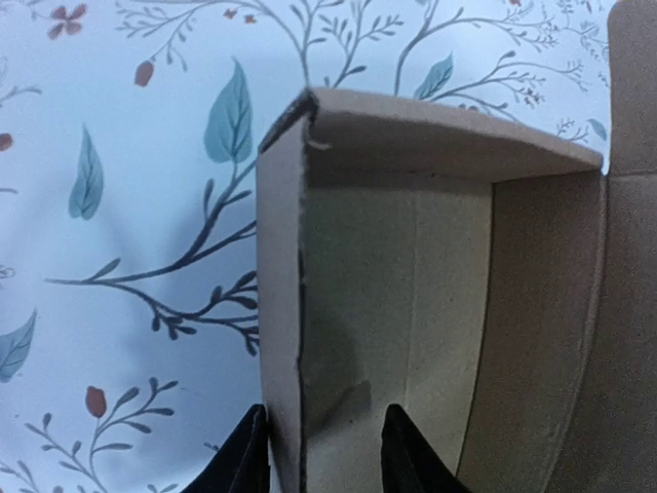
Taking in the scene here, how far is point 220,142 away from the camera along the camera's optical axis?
0.309 feet

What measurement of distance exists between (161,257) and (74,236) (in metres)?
0.027

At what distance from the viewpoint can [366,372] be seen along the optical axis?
113 mm

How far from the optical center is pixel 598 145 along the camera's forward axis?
0.525ft

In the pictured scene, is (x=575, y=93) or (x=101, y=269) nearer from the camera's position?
(x=101, y=269)

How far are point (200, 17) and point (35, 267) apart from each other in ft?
0.294

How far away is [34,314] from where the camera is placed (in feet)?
0.257

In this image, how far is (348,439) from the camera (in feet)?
0.373

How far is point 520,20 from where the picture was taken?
0.132 m

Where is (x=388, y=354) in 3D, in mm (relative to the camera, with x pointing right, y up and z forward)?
(22, -39, 116)

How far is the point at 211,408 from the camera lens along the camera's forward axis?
0.099 meters

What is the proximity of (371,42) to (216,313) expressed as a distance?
102mm

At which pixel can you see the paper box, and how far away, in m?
(411, 257), 0.116 m

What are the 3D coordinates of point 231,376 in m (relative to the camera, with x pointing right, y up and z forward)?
(-0.029, -0.042, 0.100)

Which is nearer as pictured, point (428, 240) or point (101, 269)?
point (101, 269)

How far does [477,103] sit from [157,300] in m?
0.135

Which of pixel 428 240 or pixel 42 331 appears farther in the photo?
pixel 428 240

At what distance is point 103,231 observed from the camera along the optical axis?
8.5 centimetres
